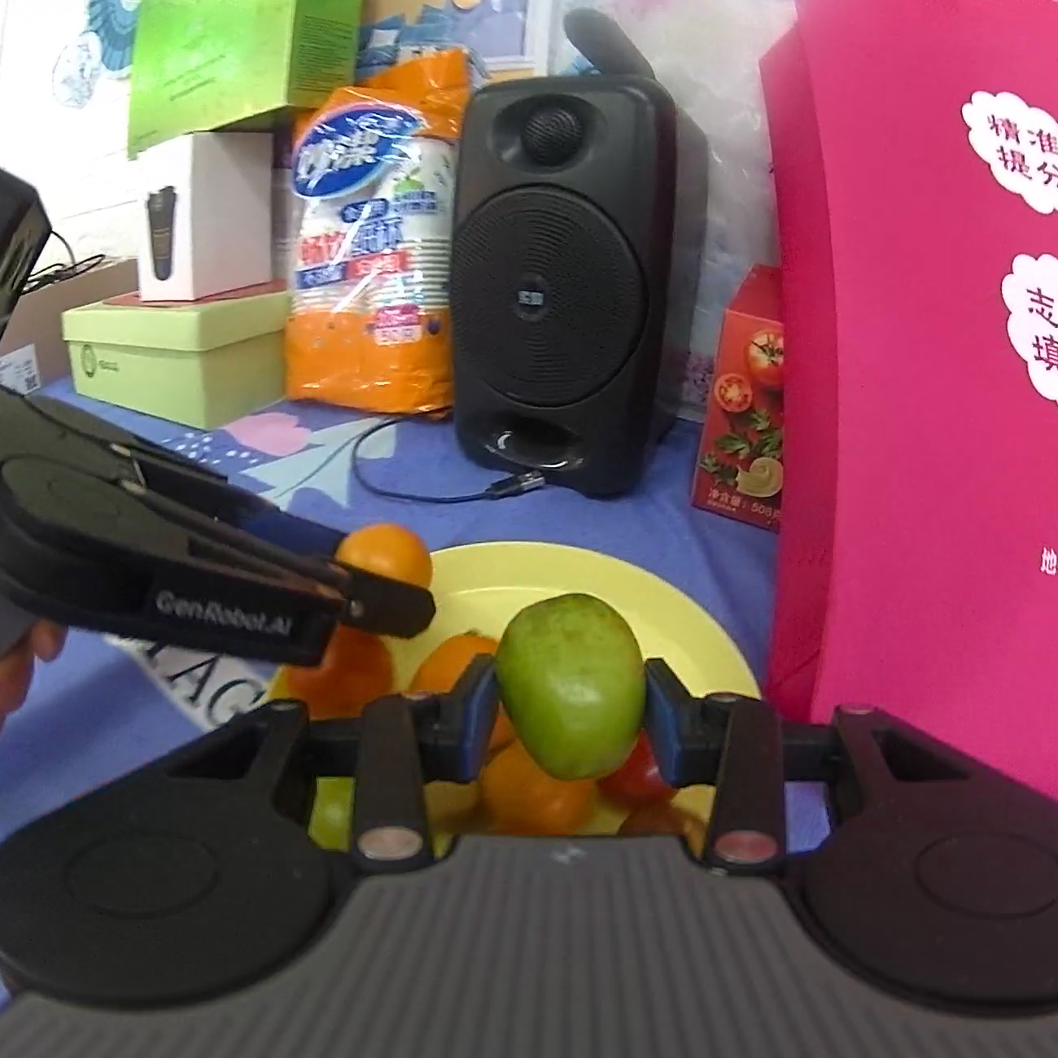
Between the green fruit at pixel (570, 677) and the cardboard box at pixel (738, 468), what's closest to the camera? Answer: Of the green fruit at pixel (570, 677) and the cardboard box at pixel (738, 468), the lower depth value goes to the green fruit.
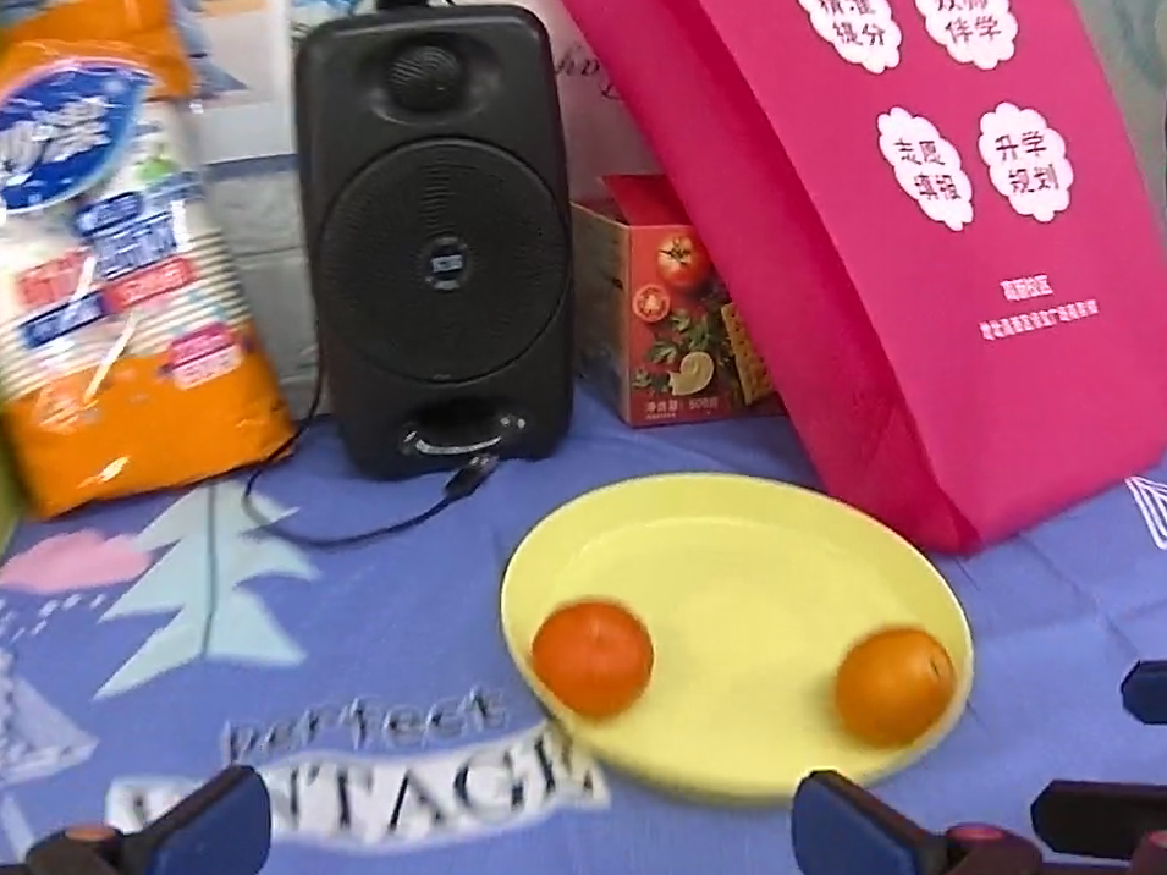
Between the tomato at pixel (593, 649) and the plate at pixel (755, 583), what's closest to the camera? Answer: Of the tomato at pixel (593, 649) and the plate at pixel (755, 583), the lower depth value goes to the tomato.
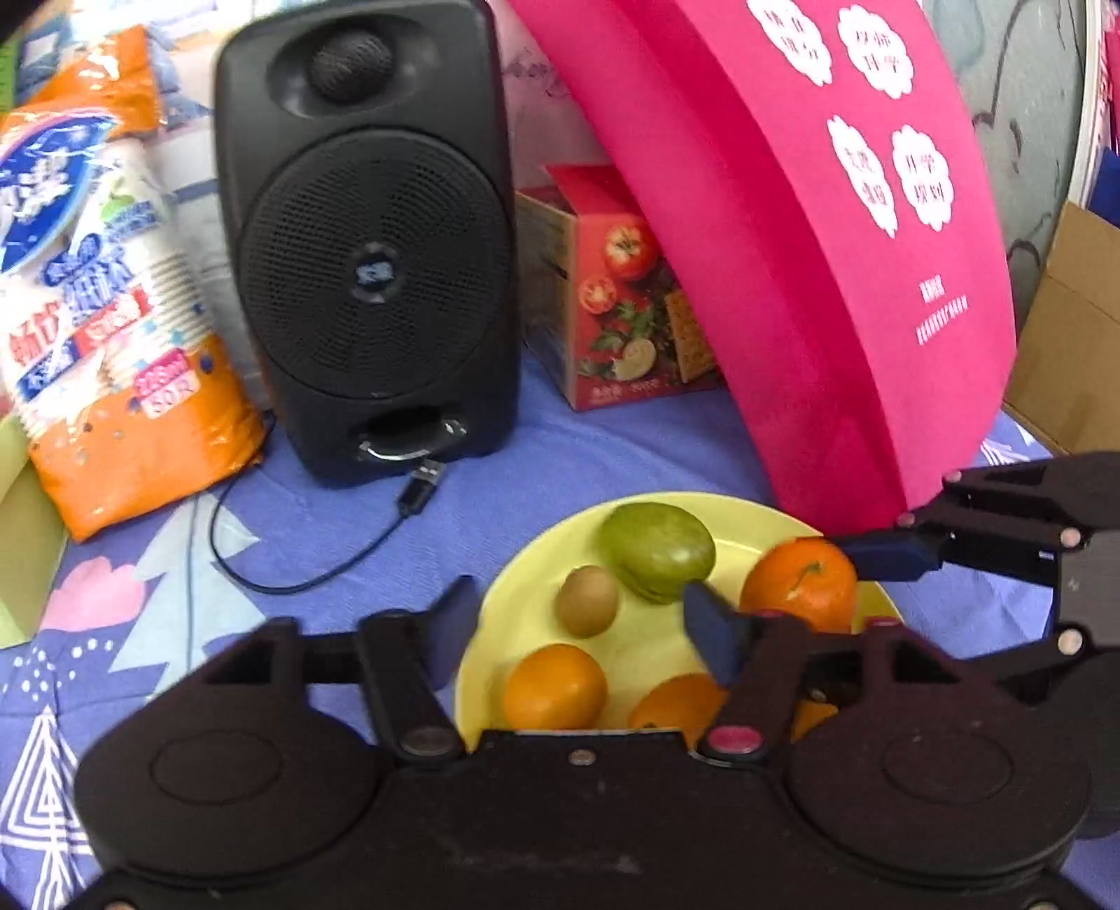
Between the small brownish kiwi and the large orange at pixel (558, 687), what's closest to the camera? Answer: Of the small brownish kiwi and the large orange at pixel (558, 687), the lower depth value goes to the large orange.
